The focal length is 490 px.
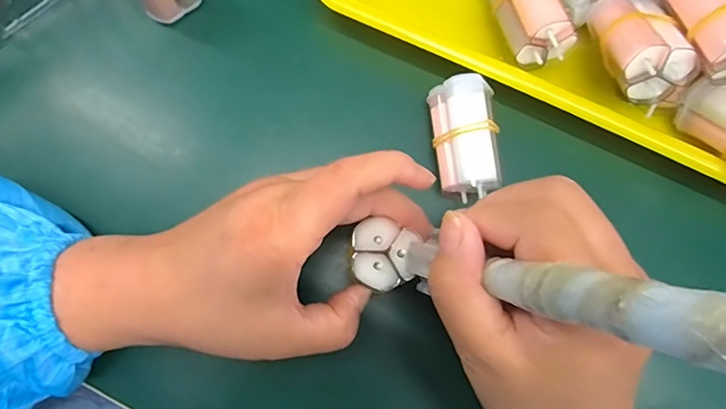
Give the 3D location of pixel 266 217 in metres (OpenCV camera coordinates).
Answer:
(-0.040, 0.005, 0.202)

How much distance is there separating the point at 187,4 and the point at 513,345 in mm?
275

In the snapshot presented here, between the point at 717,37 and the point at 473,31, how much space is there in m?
0.13

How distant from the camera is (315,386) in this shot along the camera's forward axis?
0.969 feet

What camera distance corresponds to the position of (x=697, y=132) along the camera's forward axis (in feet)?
0.94

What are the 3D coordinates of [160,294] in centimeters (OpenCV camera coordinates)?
(-8.9, 3.9, 21.2)

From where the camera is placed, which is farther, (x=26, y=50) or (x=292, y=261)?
(x=26, y=50)

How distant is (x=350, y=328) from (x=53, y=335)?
13.5cm

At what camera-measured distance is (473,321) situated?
184 mm

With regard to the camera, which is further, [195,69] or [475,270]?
[195,69]

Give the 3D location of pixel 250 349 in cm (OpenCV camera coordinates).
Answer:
(-5.0, 6.4, 21.6)

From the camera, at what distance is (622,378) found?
174mm

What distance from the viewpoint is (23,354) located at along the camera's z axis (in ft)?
0.70

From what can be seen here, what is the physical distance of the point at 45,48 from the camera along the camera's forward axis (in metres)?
0.31

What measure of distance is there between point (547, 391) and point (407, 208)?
99 mm

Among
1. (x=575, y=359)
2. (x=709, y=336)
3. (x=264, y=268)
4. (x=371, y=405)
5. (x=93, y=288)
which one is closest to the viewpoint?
(x=709, y=336)

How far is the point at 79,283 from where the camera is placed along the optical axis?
219 mm

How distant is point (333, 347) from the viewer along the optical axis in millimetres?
228

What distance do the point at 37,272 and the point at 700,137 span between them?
0.35 metres

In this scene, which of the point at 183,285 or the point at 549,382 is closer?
the point at 549,382

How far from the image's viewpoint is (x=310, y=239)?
0.660 feet

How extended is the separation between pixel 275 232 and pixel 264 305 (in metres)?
0.03

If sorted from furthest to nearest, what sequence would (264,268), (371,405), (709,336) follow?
(371,405)
(264,268)
(709,336)
